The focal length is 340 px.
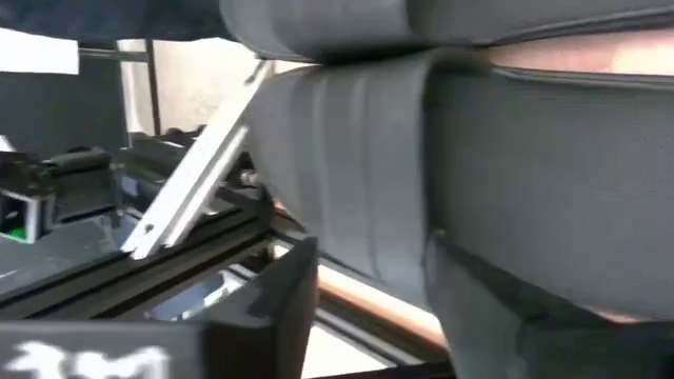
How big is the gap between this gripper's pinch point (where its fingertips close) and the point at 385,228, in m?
0.047

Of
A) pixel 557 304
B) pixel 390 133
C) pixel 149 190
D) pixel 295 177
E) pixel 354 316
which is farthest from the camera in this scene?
pixel 149 190

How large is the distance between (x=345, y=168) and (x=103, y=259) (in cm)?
15.3

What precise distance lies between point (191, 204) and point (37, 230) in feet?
0.726

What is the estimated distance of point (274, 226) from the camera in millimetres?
260

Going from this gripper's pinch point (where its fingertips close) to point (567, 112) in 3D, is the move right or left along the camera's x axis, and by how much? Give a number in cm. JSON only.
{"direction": "right", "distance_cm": 7.9}

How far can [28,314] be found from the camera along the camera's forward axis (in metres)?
0.159

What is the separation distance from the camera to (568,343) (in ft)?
0.159

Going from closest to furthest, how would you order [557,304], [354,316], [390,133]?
1. [557,304]
2. [390,133]
3. [354,316]

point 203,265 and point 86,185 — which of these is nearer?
point 203,265

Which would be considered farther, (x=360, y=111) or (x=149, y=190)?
(x=149, y=190)

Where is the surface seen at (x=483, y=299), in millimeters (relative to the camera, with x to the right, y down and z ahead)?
(30, 22, 70)

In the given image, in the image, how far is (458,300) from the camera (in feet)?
0.267

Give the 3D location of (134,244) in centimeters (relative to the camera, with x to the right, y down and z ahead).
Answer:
(-12.4, 3.1, 20.5)

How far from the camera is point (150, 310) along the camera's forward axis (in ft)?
0.629

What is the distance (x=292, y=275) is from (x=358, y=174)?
8.7cm

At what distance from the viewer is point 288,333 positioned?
67mm

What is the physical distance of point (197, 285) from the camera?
8.55 inches

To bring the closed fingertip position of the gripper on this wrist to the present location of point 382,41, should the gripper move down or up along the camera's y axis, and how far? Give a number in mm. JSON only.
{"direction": "up", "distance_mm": 80}

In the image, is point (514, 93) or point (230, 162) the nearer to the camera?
point (514, 93)

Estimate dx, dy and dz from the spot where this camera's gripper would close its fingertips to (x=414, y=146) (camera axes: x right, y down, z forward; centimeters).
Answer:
(1.9, -3.6, 2.5)

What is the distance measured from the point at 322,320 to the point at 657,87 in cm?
22.5

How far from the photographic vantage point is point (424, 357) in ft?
0.689

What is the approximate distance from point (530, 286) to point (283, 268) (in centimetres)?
5.3

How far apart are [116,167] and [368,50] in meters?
0.353

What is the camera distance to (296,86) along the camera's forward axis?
0.178 meters

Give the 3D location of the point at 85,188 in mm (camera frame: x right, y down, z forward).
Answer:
(-271, -4, 363)
